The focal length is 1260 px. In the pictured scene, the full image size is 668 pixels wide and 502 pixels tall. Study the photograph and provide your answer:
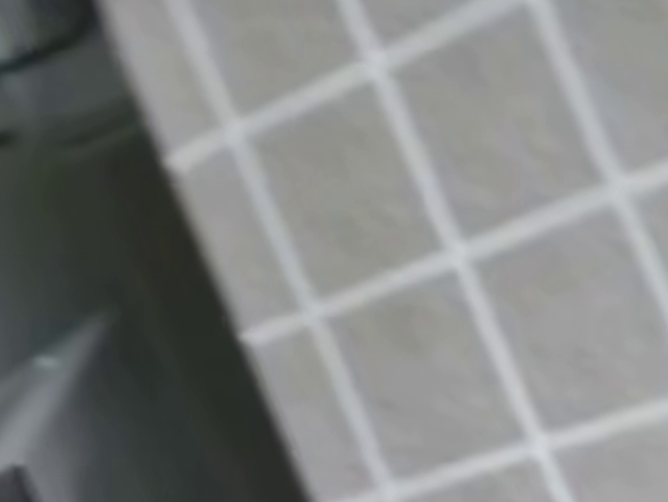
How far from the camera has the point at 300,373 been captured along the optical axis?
0.249m

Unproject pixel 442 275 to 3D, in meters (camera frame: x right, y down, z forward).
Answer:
(0.020, 0.005, 0.238)

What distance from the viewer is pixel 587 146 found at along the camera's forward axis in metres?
0.227

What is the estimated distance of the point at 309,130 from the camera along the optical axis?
0.788 feet

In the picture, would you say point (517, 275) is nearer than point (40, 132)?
Yes

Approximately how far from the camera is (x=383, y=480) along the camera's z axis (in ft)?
0.812

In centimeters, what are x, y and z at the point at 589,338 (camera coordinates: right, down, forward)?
(4.5, 1.6, 23.2)

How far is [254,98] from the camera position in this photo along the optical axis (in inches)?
9.55

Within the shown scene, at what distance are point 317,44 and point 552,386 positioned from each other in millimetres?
76

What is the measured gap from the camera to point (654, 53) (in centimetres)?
22.1

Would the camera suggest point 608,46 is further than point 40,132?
No

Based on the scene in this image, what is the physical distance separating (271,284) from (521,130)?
5.6cm

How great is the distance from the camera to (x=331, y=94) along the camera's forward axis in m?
0.238

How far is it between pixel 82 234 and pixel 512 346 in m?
0.180

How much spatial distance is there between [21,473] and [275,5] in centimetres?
11.4

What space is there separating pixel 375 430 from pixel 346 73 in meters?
0.068

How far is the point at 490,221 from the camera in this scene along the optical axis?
0.233 m

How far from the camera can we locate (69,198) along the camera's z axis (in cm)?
37.5

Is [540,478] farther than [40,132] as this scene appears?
No

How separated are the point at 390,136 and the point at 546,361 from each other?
0.050 meters

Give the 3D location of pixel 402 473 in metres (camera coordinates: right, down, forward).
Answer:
(0.013, 0.043, 0.246)
